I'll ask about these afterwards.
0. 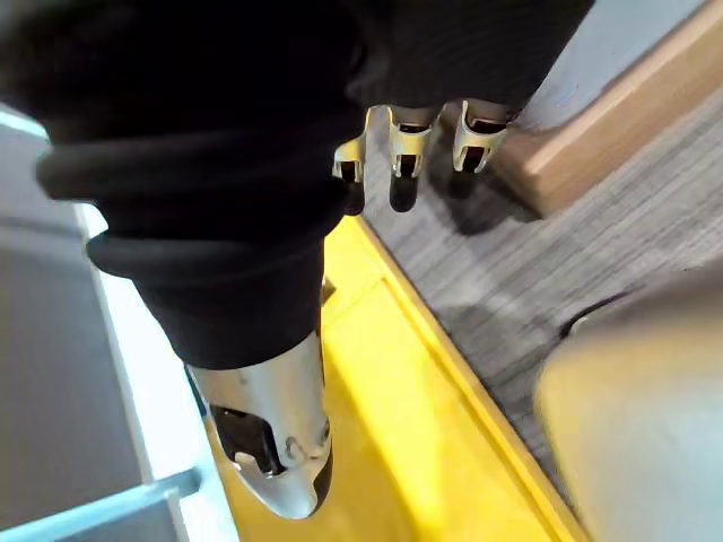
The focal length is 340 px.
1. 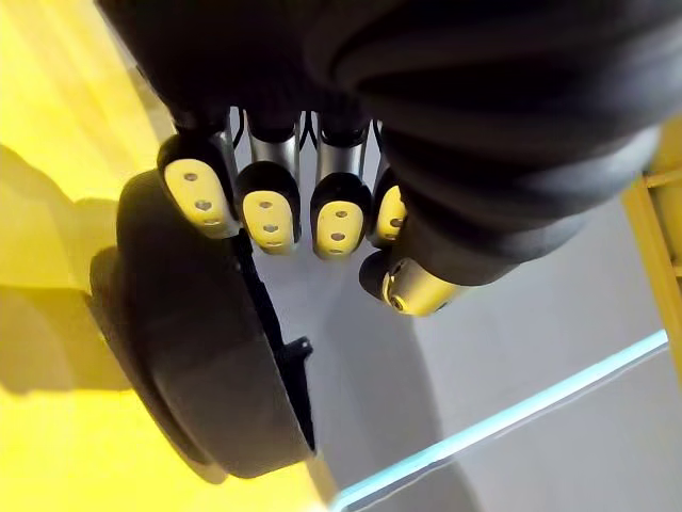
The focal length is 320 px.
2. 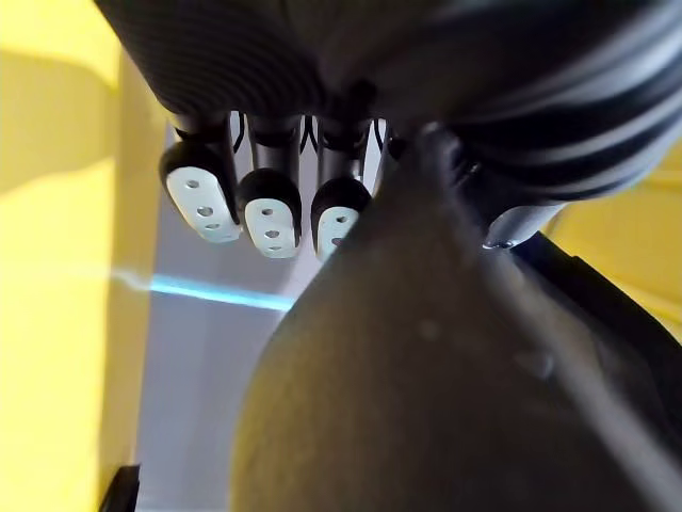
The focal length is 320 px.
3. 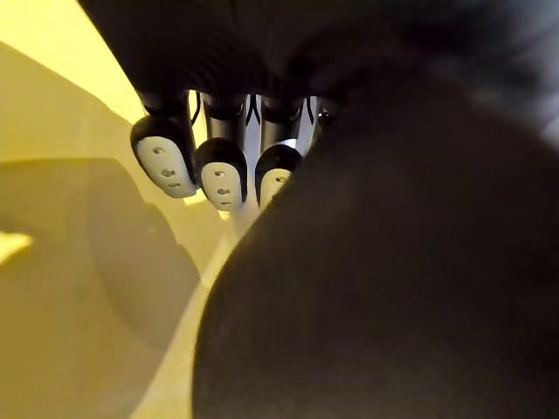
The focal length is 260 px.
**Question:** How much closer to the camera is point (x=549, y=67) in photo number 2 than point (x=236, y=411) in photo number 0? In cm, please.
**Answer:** 2.9 centimetres

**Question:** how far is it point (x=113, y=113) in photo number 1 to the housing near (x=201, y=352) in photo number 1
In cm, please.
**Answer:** approx. 15.0 centimetres

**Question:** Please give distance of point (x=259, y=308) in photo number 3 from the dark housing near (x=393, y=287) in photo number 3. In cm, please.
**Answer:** approx. 3.0 centimetres

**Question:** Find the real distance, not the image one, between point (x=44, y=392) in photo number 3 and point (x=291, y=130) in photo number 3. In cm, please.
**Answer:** approx. 17.8 centimetres

